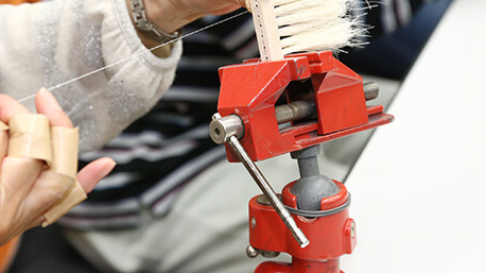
* **length of the metal screw rod at pixel [267, 190]:** 0.089 m
* **the metal screw rod at pixel [267, 190] grip opening:** 0.007 m
* **sensor-to-white thread distance:** 0.743 m
* **far object the metal screw rod at pixel [267, 190] vs the wristwatch:** the wristwatch
